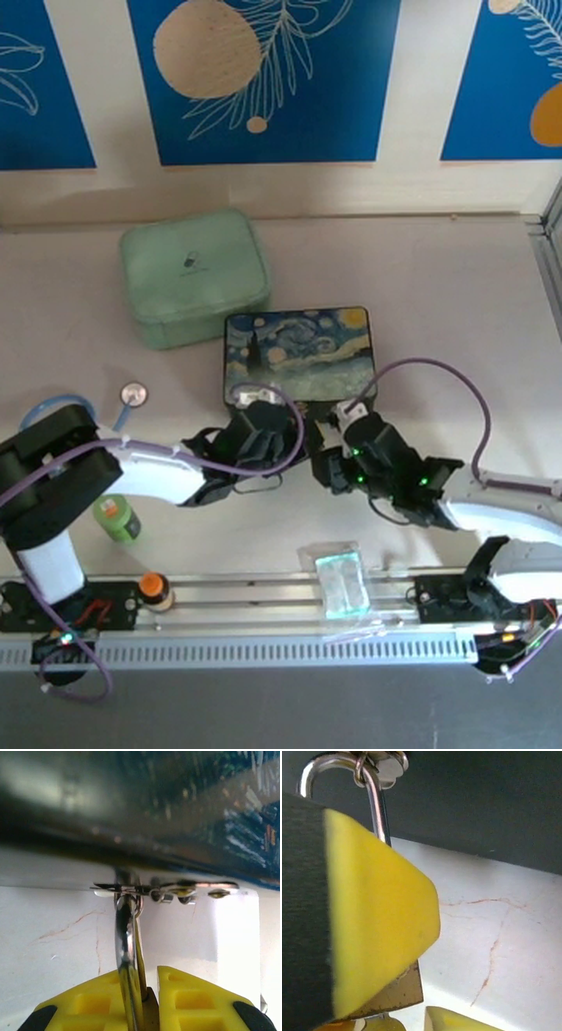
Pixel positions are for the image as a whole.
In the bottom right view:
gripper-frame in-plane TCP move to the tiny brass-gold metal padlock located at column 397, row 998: Right by 0.0 cm, up by 1.9 cm.
